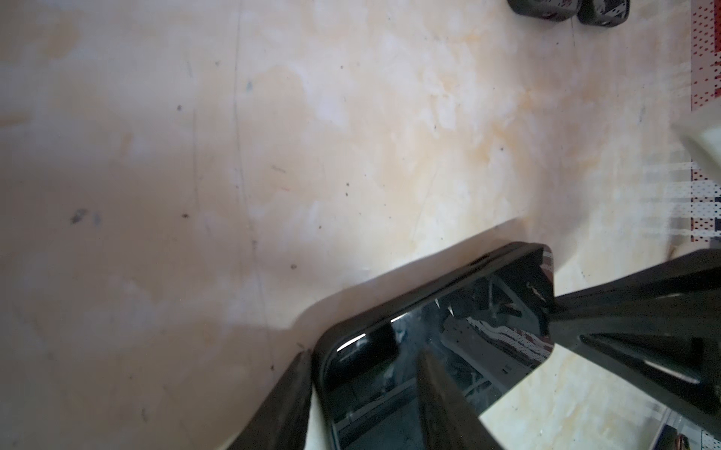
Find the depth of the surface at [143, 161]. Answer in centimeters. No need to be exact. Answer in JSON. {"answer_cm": 7}
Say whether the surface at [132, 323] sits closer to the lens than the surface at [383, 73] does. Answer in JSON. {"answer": true}
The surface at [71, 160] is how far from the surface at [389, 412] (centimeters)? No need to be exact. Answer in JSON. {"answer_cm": 13}
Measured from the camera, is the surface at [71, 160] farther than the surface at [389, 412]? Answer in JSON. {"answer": false}
